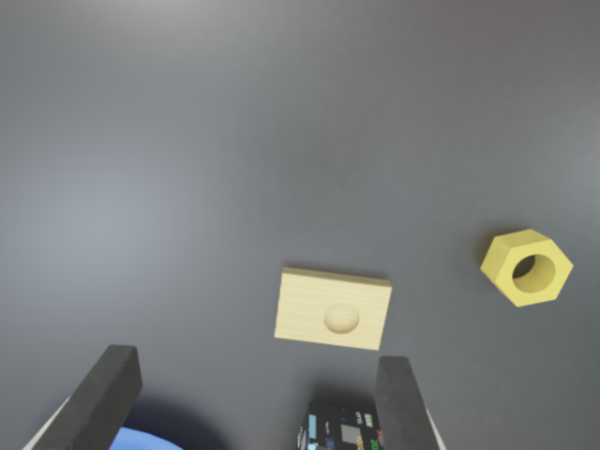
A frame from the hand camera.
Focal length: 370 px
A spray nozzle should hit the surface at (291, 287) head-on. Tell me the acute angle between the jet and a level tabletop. Around 90 deg
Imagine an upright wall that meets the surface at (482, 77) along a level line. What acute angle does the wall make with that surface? Around 90 deg
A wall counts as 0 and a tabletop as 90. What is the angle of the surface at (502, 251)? Around 0 deg
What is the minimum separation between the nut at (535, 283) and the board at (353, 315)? Around 6 centimetres
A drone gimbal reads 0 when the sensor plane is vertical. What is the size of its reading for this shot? Around 74 deg
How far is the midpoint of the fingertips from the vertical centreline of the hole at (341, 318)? Around 6 centimetres
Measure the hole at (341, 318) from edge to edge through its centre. Around 2 centimetres
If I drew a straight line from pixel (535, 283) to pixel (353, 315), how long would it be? Around 11 centimetres
